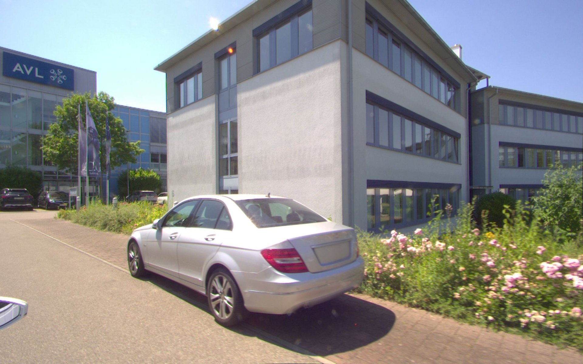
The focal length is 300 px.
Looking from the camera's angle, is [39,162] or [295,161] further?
[39,162]

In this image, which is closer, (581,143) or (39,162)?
(581,143)

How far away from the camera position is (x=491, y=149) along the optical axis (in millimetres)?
22386

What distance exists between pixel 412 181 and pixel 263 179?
6.87 metres

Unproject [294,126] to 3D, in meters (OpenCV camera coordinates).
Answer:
(0.08, -2.22, 11.31)

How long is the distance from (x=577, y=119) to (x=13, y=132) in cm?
5360

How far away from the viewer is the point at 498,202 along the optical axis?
18.1 metres

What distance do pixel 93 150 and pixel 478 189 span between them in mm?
26307

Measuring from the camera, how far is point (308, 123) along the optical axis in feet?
35.5

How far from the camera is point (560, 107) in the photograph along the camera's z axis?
26.0 metres

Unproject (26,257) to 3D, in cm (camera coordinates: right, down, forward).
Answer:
(-602, 151, 676)

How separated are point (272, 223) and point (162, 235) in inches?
79.5

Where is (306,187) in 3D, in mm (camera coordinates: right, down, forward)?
(539, -19, 10888)

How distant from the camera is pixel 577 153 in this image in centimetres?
2720

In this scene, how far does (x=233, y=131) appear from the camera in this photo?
15969mm

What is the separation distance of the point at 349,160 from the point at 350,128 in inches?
40.5

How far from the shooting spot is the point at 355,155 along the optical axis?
33.9 feet

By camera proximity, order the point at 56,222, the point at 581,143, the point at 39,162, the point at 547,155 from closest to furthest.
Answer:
the point at 56,222 → the point at 547,155 → the point at 581,143 → the point at 39,162

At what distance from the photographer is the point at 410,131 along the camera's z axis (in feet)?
46.8

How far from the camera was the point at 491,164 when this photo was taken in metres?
22.4

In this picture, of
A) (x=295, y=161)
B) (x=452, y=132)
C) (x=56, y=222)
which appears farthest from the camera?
(x=452, y=132)

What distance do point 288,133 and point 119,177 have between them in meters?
32.7

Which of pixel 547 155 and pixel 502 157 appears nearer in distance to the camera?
pixel 502 157
